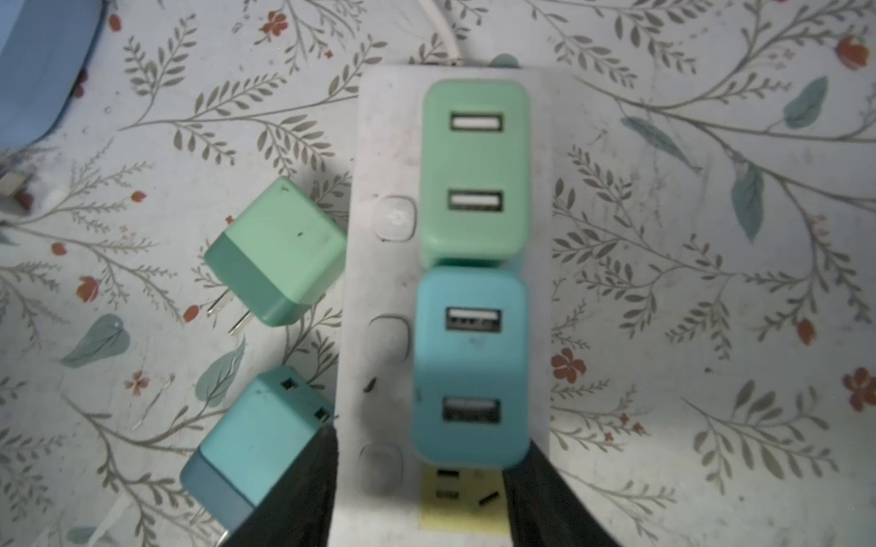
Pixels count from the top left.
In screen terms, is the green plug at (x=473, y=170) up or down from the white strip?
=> up
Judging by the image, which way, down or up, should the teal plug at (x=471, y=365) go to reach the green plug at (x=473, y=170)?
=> up
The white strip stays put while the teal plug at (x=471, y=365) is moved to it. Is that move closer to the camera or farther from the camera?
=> farther
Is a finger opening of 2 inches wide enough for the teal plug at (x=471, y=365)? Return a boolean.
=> True
